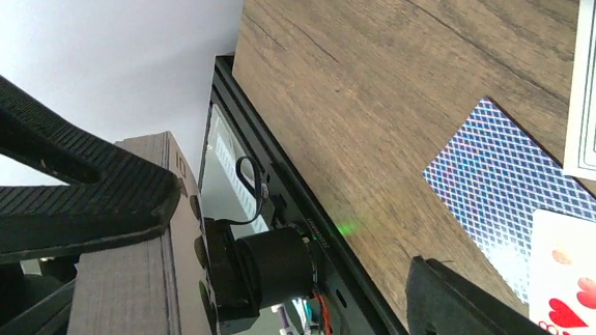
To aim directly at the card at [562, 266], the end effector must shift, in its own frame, down.
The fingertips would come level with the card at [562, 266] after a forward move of 2.6 in.
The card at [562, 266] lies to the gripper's right.
